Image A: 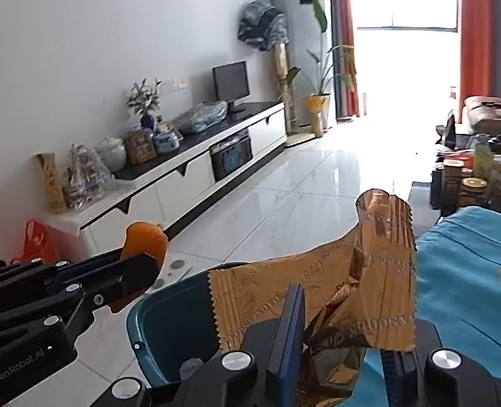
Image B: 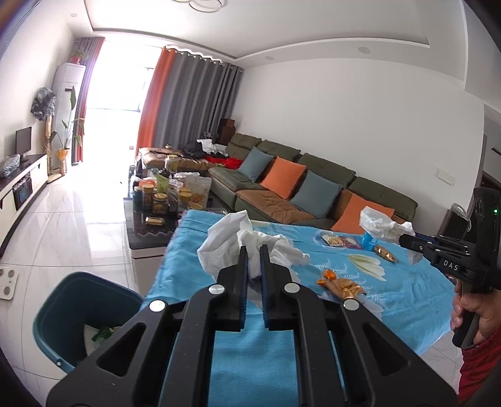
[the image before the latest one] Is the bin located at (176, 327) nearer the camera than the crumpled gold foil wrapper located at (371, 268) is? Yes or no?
no

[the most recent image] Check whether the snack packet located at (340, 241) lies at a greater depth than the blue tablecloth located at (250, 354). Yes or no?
yes

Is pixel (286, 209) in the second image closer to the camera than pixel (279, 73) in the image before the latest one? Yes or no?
yes

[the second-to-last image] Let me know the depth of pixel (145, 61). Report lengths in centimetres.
approx. 213 centimeters

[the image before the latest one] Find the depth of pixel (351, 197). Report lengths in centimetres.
approx. 215 centimeters

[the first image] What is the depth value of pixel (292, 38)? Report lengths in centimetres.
approx. 315 centimeters

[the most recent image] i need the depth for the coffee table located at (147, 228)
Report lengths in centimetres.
approx. 86 centimeters

